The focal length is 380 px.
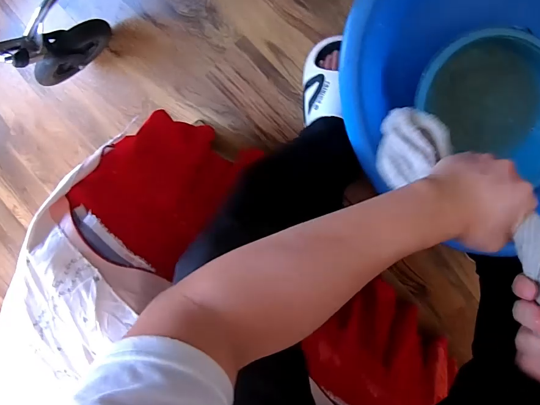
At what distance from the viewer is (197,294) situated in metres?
0.238

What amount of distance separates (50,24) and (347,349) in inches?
39.47

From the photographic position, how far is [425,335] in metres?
0.797

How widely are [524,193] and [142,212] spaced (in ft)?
1.437

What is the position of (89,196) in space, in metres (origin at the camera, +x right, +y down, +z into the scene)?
(-0.221, -0.009, 0.420)

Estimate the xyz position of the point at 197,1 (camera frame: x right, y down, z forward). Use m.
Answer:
(-0.149, -0.394, 0.651)

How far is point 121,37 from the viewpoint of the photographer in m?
0.734

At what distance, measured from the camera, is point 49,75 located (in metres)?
0.627

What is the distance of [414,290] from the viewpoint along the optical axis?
0.850 m

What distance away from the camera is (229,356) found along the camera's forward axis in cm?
22.3

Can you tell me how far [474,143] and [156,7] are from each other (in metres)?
0.679

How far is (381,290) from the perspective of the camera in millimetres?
800

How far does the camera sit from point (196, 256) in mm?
322

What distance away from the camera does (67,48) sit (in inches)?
22.98

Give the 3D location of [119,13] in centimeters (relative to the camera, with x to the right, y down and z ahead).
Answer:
(-34.0, -41.3, 70.1)
